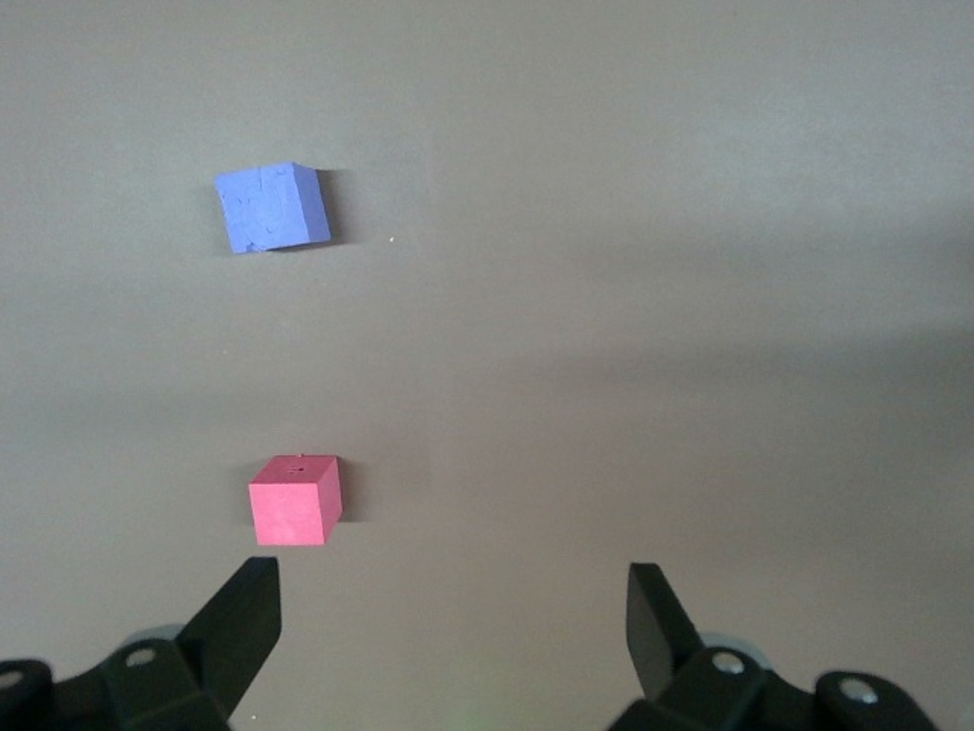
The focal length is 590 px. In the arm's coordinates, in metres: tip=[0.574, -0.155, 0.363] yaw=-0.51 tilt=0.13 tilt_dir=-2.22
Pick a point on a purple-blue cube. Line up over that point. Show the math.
Purple-blue cube: at (271, 204)
Where the gripper would land: (487, 352)
Offset right in the image ≈ -0.158 m
Offset up in the image ≈ 0.127 m
Image right, in the arm's axes = (cos(yaw), sin(yaw)) = (cos(-0.51), sin(-0.51)) = (0.873, -0.488)
Image up, in the arm's axes = (-sin(yaw), cos(yaw)) = (0.488, 0.873)
Move = offset right * image right + offset up * image up = -0.158 * (0.873, -0.488) + 0.127 * (0.488, 0.873) = (-0.076, 0.188) m
Target = tip + move = (0.574, -0.155) + (-0.076, 0.188) = (0.498, 0.033) m
Length of the move = sqrt((-0.076)^2 + 0.188^2) = 0.203 m
Lined up before the move (within 0.02 m)? 0.203 >= 0.02, so no
